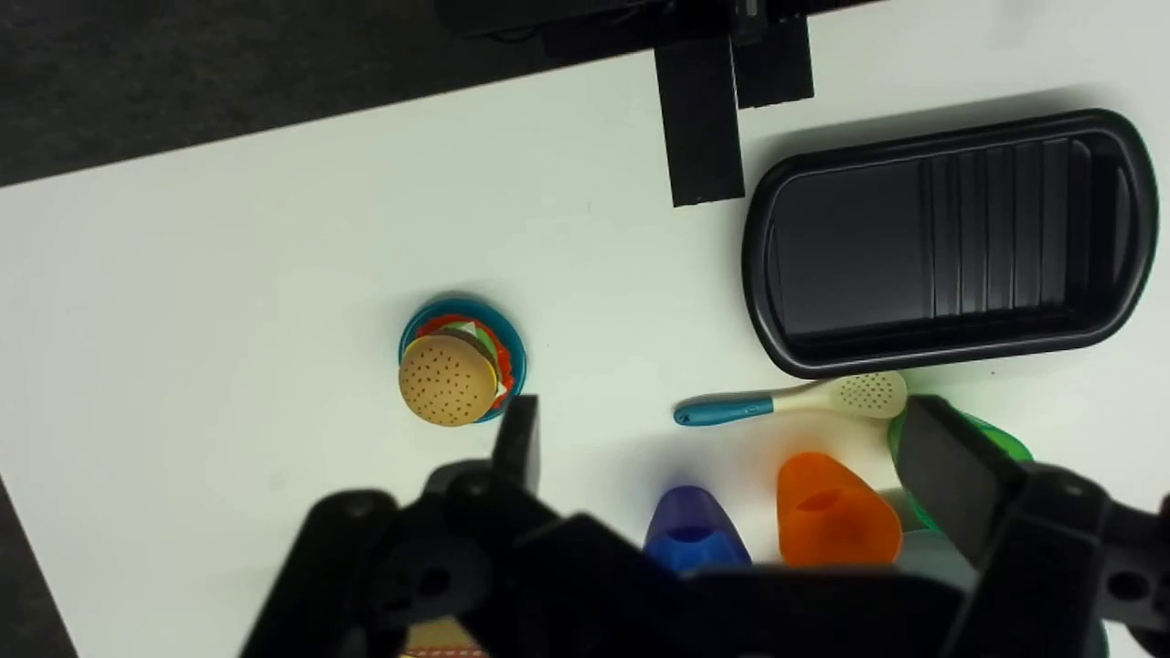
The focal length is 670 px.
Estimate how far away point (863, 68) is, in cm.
44.3
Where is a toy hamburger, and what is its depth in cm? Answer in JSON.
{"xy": [448, 380], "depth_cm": 45.8}
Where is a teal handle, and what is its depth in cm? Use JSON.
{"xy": [732, 408], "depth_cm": 50.4}
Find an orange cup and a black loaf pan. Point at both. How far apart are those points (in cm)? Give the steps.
Orange cup: pixel (833, 525), depth ~ 43.3 cm
Black loaf pan: pixel (850, 247), depth ~ 46.8 cm
Offset across the image ~ 18.6 cm
Depth offset = 46.8 - 43.3 = 3.5 cm
Total distance = sqrt(offset across the image**2 + depth offset**2) = sqrt(18.6**2 + 3.5**2) = 18.9 cm
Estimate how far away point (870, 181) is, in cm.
45.5
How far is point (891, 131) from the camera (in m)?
0.451
